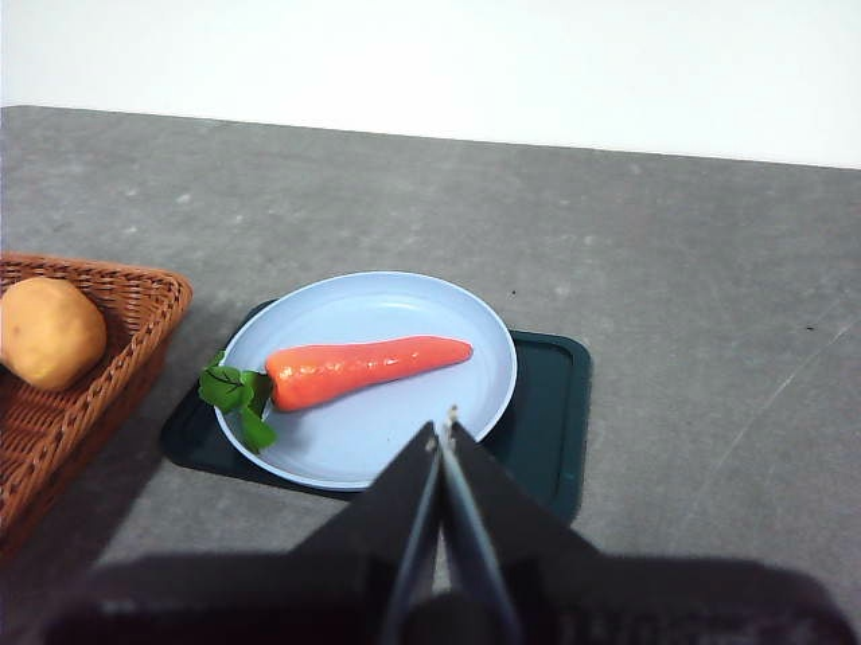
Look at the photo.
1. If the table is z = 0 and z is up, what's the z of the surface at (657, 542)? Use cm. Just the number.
0.0
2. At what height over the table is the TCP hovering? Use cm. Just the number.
21.2
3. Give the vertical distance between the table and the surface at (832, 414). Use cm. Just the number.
0.0
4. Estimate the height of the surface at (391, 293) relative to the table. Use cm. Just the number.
2.3
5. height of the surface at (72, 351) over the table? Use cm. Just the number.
5.3
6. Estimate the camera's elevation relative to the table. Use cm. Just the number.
31.5
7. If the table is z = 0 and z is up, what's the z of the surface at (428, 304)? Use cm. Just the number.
2.1
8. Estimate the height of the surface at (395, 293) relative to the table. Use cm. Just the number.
2.3
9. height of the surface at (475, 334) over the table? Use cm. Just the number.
2.0
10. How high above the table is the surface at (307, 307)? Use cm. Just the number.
2.4
